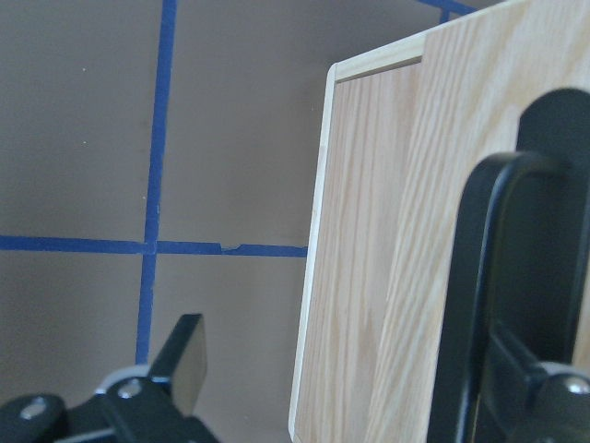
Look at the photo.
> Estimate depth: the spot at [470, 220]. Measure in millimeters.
Its depth is about 134 millimeters.
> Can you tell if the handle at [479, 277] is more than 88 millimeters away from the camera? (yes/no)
yes
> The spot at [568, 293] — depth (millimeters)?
About 137 millimeters from the camera.
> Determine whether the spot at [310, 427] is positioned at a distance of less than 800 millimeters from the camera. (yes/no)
yes
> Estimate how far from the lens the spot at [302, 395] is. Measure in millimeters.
The spot at [302, 395] sits about 366 millimeters away.
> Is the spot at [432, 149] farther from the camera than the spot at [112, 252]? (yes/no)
no
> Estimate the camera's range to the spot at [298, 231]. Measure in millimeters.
Depth: 365 millimeters.
